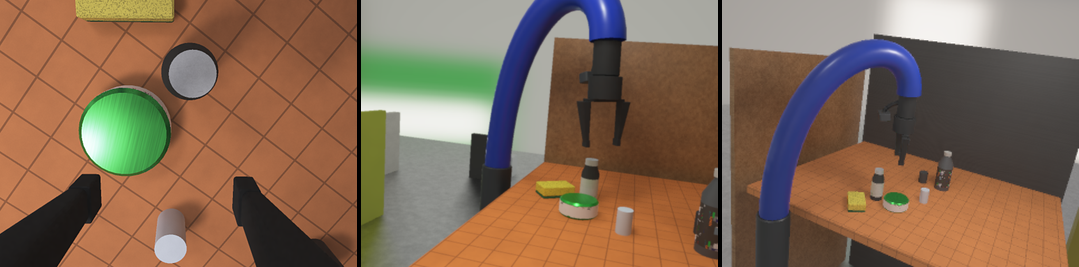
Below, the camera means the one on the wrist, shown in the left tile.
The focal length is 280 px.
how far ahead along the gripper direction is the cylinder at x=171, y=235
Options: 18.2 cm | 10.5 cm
10.5 cm
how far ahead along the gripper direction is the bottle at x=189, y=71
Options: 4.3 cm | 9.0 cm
4.3 cm
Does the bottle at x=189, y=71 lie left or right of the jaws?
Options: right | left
right
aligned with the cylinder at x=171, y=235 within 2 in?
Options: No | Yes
No
